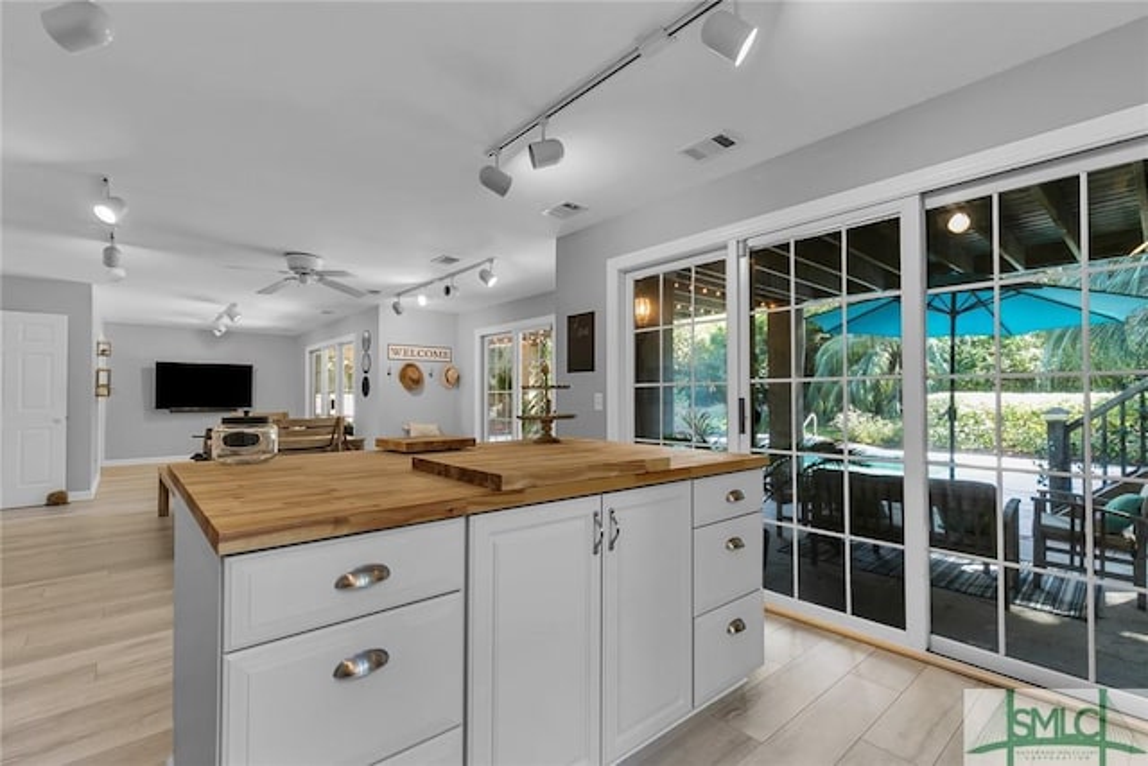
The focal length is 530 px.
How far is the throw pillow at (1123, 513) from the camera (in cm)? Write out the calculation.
Edge pixels: (1141, 494), (1108, 533)
Real size ≈ 17.9 cm
Apparent size = √((1141 − 1108)² + (533 − 494)²) = 51 px
Depth = focal length × real size ÷ apparent size = 530 × 17.9 ÷ 51 = 186.0 cm
